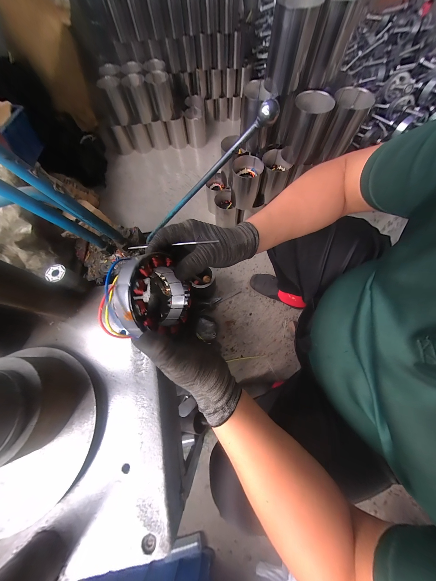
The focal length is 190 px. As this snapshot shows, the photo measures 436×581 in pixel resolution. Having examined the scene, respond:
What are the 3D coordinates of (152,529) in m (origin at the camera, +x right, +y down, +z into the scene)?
(-0.101, 0.365, 0.287)

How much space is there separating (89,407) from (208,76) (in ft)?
5.511

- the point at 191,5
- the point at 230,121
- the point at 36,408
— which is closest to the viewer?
the point at 36,408

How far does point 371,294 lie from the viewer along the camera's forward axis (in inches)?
11.29

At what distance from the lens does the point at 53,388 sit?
0.298 m

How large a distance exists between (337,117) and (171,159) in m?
0.994

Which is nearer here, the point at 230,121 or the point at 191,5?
the point at 191,5

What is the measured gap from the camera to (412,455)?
19.1 cm

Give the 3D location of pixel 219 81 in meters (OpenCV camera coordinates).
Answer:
(0.011, -1.265, 1.133)

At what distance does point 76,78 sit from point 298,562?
1.972 metres

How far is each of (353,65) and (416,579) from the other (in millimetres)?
1767

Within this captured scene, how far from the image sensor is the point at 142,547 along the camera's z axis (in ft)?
0.920

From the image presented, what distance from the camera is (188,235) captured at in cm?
27.6

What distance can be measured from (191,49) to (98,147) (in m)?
0.730

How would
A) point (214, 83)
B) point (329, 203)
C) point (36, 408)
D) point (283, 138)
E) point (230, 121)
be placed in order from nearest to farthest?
point (36, 408), point (329, 203), point (283, 138), point (214, 83), point (230, 121)

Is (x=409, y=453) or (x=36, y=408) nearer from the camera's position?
(x=409, y=453)

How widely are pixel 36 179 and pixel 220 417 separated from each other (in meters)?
0.470

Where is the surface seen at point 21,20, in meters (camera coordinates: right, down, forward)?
(-0.896, -1.233, 0.855)

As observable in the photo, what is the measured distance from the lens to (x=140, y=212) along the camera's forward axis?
1056 millimetres

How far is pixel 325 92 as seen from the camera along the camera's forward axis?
601 mm

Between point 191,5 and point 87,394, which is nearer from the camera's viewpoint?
point 87,394

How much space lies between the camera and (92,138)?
111.1 cm

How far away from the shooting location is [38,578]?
0.247 m
